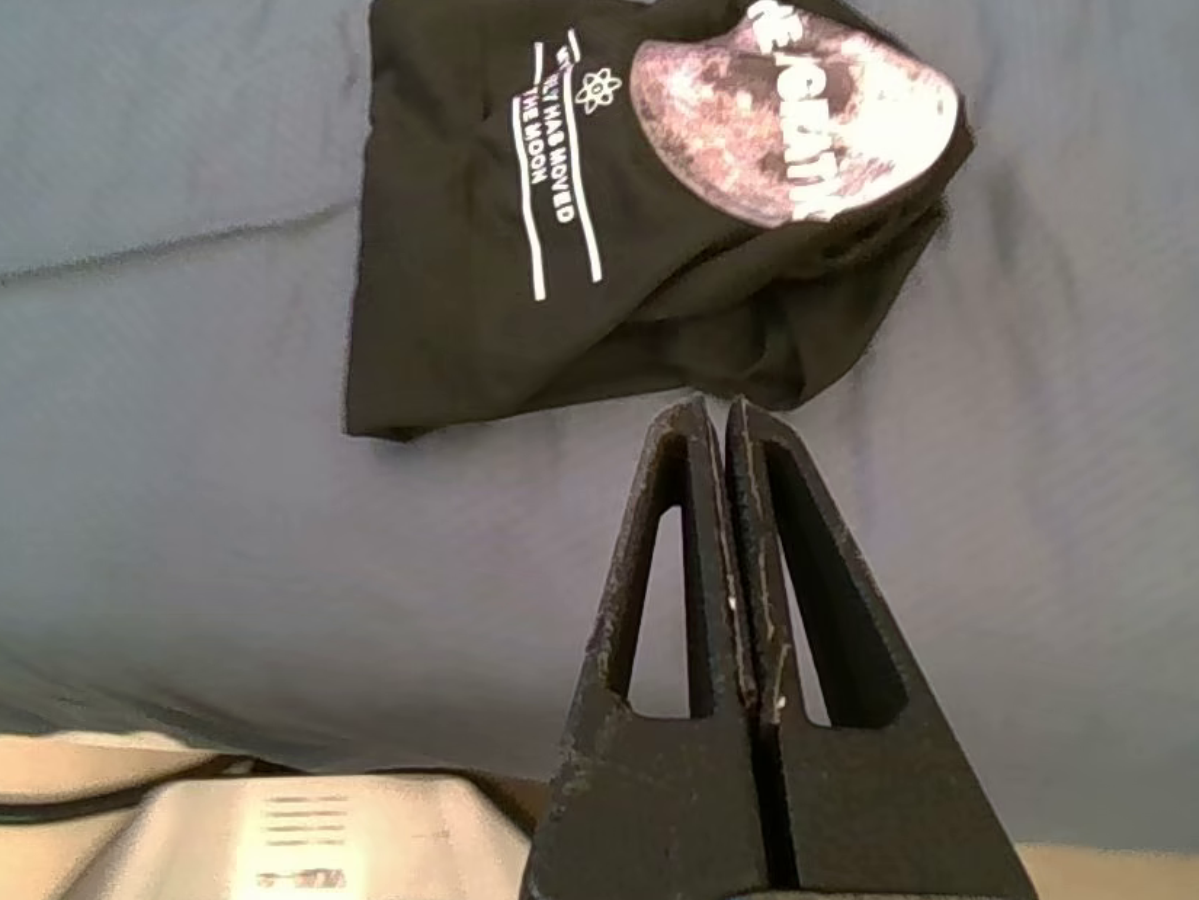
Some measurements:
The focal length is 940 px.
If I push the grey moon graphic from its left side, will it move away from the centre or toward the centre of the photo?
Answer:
away from the centre
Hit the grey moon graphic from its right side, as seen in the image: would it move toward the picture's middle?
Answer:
yes
